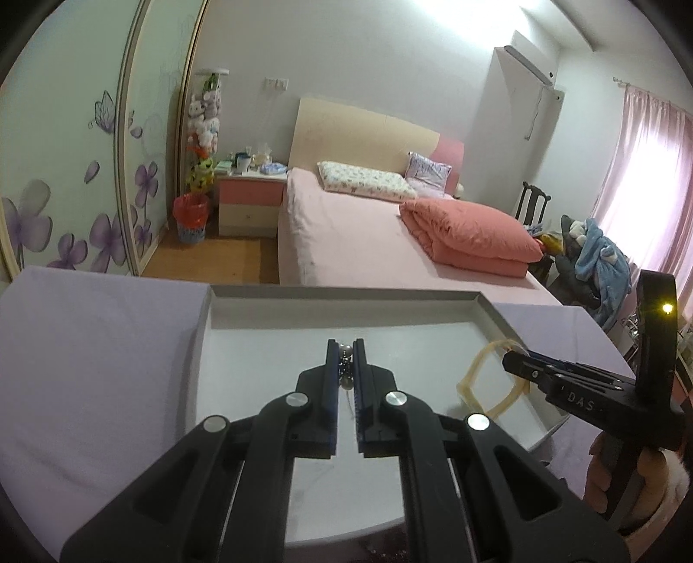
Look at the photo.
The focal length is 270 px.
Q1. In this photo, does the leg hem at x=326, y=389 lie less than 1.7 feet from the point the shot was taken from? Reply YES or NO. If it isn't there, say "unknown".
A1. unknown

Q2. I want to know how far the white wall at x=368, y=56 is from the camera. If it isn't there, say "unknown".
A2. About 4.7 feet.

